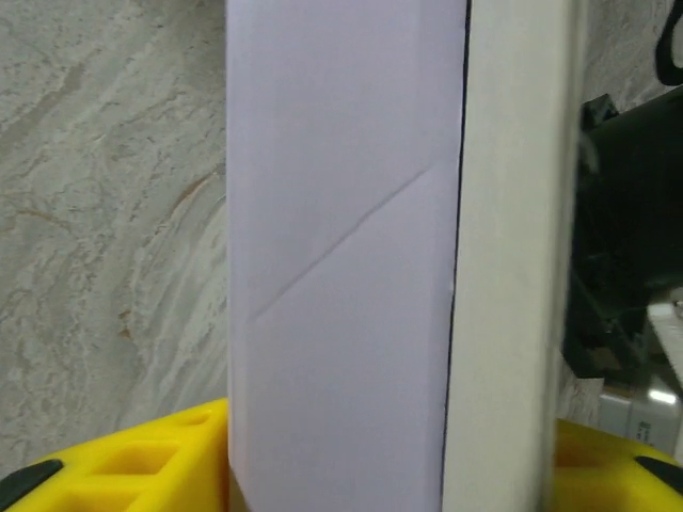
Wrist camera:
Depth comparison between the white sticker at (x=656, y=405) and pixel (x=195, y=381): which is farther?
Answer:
Pixel (x=195, y=381).
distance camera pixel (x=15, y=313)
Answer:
Roughly 152 mm.
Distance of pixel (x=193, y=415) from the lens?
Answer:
Roughly 81 mm.
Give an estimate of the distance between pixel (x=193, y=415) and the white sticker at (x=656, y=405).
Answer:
Roughly 163 mm.
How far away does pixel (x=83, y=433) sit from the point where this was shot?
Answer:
Roughly 167 mm.
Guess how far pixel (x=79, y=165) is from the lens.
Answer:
Roughly 156 mm.
